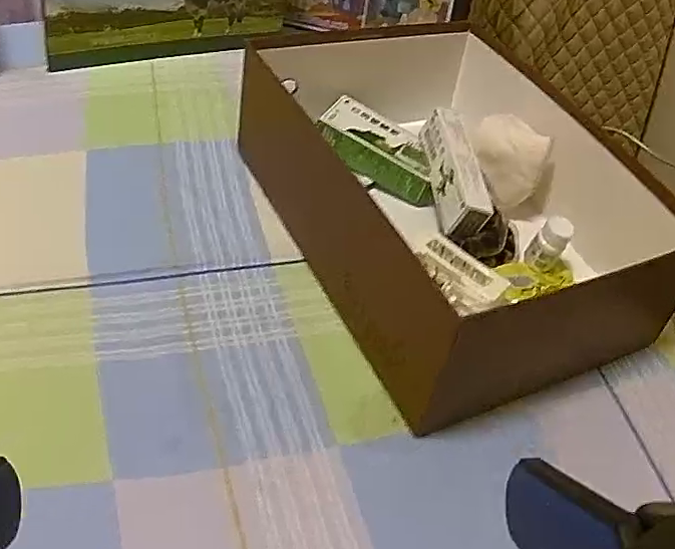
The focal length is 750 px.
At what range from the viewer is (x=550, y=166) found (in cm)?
66.5

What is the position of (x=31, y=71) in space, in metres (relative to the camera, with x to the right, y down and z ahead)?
(-0.327, -0.222, 0.743)

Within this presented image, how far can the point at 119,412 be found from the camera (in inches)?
18.50

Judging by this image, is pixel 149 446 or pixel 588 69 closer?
pixel 149 446

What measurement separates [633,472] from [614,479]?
1.8 centimetres

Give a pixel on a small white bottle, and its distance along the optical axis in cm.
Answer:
[550,239], 60.2 cm

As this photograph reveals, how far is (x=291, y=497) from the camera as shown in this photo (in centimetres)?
44.4

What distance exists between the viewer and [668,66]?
1.13 m

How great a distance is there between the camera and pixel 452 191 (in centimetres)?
60.7

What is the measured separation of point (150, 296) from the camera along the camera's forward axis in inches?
21.62

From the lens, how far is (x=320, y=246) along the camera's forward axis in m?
0.56

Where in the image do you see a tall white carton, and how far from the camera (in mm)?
[459, 174], 610 mm

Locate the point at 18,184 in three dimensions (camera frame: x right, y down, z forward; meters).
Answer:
(-0.279, -0.081, 0.615)

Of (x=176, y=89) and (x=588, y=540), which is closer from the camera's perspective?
(x=588, y=540)

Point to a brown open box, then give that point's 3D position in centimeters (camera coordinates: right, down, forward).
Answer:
(424, 337), at (5.3, 3.8, 44.9)

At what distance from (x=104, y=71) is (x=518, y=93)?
43.1 cm

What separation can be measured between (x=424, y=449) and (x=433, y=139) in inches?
11.35

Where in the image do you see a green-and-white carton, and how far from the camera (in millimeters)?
[370,142], 661 millimeters

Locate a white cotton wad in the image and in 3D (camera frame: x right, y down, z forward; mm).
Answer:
(515, 153), at (156, -105, 637)

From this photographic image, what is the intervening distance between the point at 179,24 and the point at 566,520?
0.76 m

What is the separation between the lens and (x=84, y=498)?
41.8cm

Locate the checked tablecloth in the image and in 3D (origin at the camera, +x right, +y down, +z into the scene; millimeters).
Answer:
(44,247), at (-233, -22, 568)

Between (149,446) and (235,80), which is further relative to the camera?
(235,80)
